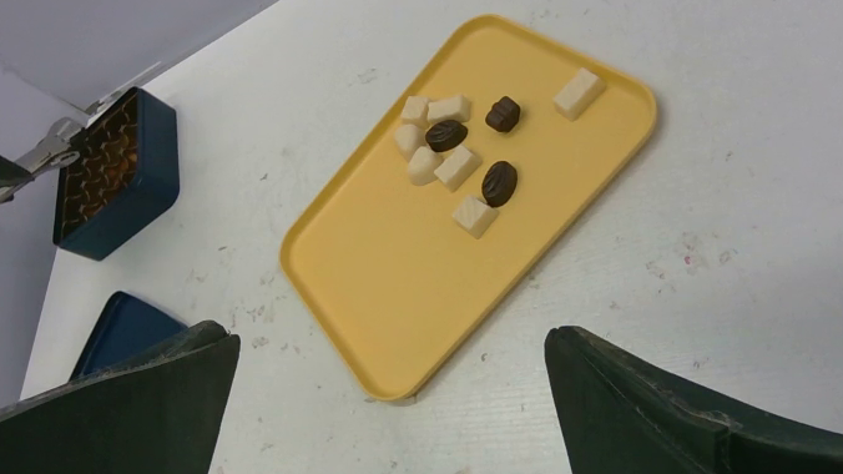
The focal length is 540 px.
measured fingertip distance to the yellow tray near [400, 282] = 11.9in
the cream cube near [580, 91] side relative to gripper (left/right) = Right
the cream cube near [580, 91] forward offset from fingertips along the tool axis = 10.8in
